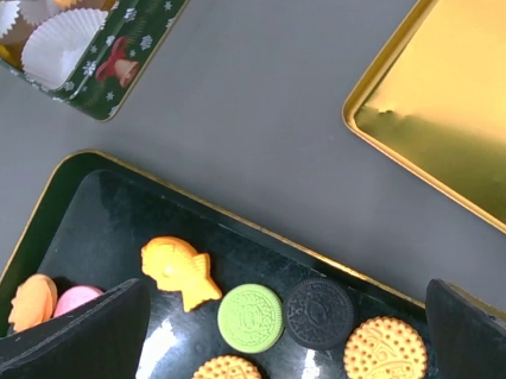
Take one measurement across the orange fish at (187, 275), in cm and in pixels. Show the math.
Actual size ≈ 6.1 cm
Endpoints: (147, 242), (216, 299)
Size in the image = √((216 − 147)² + (299 − 242)²) = 89 px
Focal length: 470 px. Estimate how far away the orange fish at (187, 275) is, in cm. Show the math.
Distance from the camera = focal length × actual size ÷ size in the image = 470 × 6.1 ÷ 89 = 32.2 cm
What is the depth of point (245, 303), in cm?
30.3
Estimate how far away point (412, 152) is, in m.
0.302
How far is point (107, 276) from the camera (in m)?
0.339
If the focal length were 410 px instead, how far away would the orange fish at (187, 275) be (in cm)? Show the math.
Distance from the camera = focal length × actual size ÷ size in the image = 410 × 6.1 ÷ 89 = 28.1 cm
